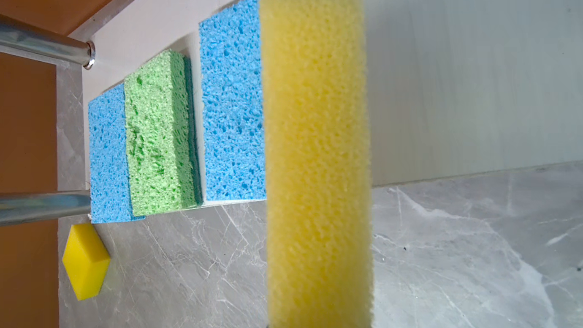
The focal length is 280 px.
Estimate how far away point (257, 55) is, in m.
0.17
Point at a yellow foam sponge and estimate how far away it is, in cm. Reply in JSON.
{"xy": [312, 20], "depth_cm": 6.9}
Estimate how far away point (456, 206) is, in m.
0.19
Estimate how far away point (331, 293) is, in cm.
6.7
